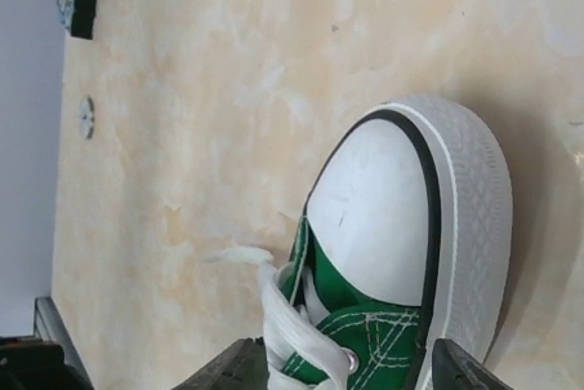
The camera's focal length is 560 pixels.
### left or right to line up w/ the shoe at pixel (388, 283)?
right

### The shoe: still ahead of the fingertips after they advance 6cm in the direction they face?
no

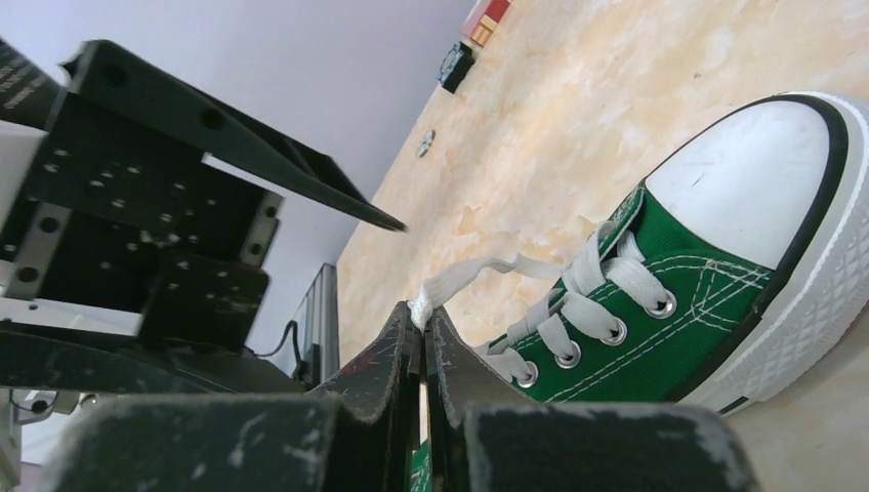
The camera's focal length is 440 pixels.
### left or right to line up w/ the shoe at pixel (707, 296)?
right

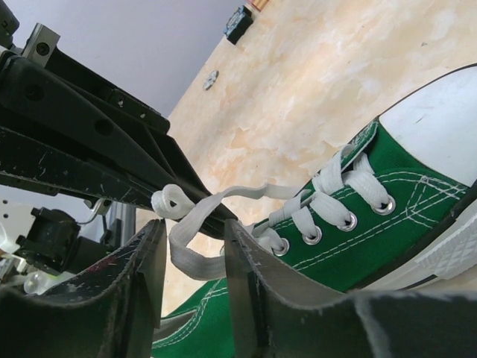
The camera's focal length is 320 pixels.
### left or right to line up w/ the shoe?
right

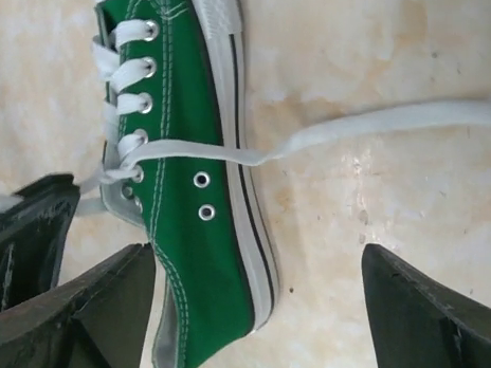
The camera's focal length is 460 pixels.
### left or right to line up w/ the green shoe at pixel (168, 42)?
left

